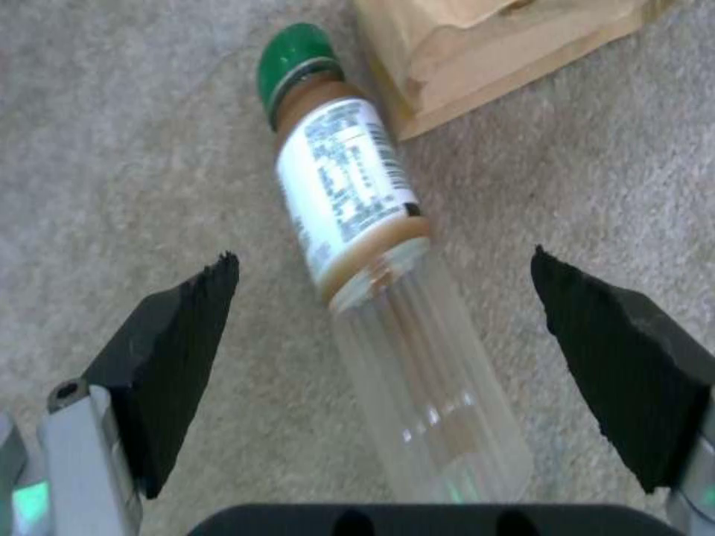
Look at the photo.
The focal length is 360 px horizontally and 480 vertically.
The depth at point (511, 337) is 170mm.
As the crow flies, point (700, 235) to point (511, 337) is 91mm.
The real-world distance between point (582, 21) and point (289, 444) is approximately 208mm.
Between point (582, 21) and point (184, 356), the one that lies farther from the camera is point (582, 21).
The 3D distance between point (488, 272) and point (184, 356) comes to 137mm.
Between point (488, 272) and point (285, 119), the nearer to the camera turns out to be point (285, 119).
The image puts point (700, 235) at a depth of 164mm.
